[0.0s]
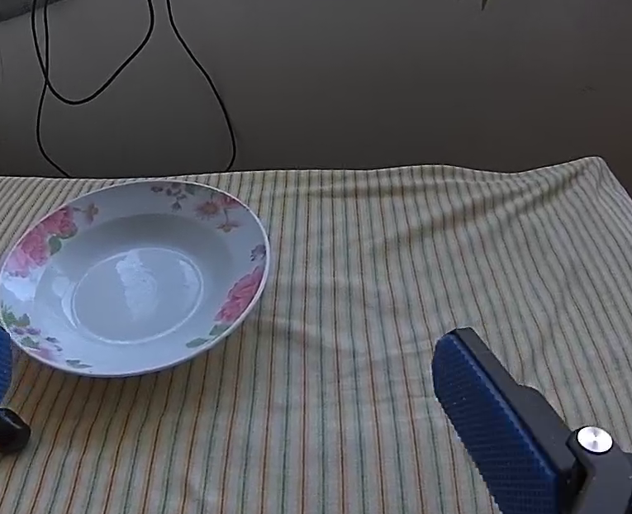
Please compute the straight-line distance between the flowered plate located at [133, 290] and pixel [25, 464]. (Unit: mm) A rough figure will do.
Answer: 137
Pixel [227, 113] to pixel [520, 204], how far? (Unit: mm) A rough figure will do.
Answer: 374
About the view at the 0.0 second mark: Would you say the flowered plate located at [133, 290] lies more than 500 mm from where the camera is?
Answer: Nope.
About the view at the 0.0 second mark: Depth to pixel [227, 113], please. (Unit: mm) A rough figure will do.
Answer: 600
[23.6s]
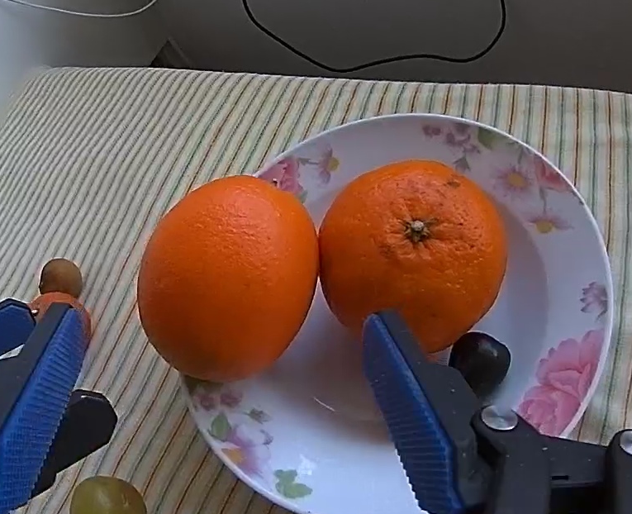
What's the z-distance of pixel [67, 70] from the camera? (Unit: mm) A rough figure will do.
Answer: 412
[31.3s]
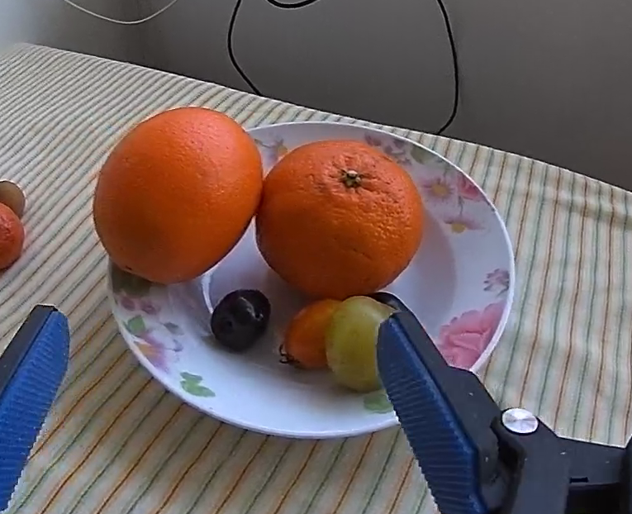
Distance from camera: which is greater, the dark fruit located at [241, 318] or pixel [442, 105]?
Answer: pixel [442, 105]
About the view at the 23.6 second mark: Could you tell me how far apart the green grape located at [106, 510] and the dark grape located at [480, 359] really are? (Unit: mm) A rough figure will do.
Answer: 157
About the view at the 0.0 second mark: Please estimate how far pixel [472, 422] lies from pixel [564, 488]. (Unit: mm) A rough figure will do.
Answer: 29
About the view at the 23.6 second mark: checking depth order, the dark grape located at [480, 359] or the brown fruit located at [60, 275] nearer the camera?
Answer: dark grape
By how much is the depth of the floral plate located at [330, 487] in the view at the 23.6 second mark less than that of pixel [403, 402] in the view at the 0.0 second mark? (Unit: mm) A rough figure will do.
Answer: 94
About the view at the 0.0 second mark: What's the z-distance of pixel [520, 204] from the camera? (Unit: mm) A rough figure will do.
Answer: 384
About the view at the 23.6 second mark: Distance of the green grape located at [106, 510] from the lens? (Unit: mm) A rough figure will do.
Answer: 178
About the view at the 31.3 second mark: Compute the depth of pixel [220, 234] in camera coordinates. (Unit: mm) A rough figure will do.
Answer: 189
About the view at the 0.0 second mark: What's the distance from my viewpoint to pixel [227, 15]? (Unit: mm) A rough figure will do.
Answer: 516
